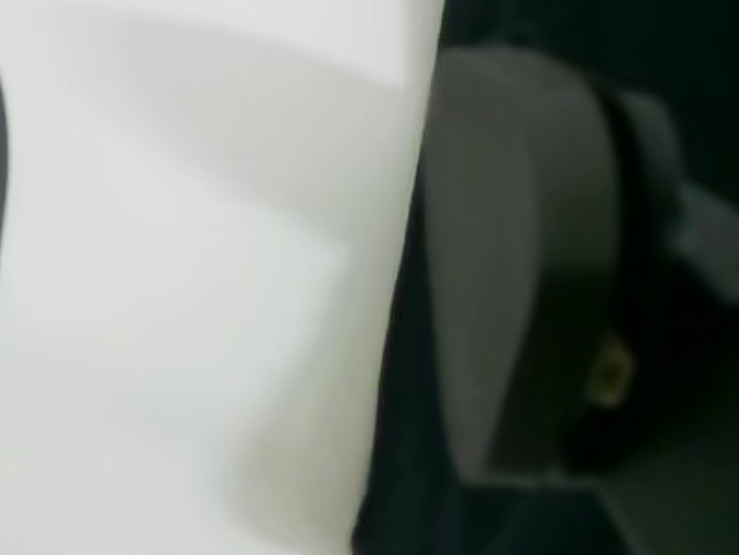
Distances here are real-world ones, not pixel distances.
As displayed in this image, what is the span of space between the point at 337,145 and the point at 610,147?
14.5 cm

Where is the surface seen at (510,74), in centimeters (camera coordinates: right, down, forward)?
(1.3, -1.9, 9.4)

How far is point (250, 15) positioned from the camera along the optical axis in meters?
0.228

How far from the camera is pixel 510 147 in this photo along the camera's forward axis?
90 millimetres

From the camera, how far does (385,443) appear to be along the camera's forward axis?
22.6 cm

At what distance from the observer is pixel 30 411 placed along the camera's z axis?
23.1cm

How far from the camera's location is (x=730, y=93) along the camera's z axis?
0.733 ft

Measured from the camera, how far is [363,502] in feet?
0.742

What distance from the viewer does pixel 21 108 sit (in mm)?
231

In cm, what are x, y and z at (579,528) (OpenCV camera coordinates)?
(4.3, 5.2, 22.4)

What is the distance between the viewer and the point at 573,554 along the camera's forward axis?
0.224 m

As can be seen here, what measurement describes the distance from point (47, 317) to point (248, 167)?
0.194ft

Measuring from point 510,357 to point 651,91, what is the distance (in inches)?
5.92

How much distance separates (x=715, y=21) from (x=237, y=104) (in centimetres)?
10.6

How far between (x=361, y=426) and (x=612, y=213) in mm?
148

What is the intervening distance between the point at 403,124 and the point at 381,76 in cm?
1.2

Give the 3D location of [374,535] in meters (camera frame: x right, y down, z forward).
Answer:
(0.000, 0.055, 0.226)

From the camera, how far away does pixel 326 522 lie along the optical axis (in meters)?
0.227
